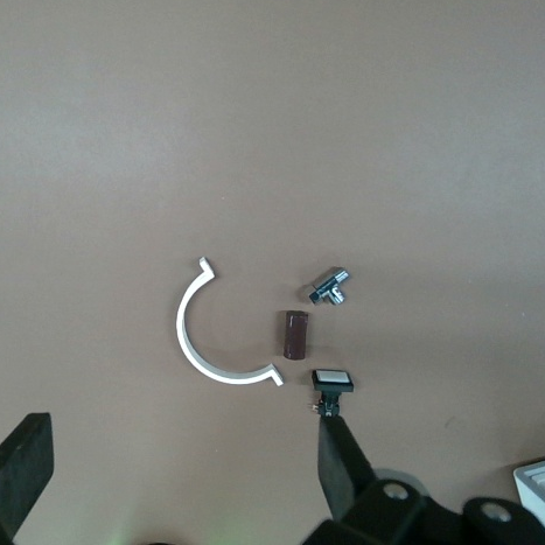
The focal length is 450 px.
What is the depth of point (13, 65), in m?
0.583
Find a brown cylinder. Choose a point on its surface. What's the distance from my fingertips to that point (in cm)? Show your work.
Where the fingertips would meet: at (185, 440), depth ≈ 16.4 cm
Brown cylinder: at (297, 320), depth ≈ 59.1 cm
Ahead = object depth − fingertip depth = 59.1 − 16.4 = 42.7 cm
Right of the fingertips ≈ 11.9 cm
Down from the fingertips ≈ 0.3 cm
Distance = √(ahead² + right² + down²) = √(42.7² + 11.9² + 0.3²) = 44.3 cm
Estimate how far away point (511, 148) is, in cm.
56.8
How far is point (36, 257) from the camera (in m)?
0.622
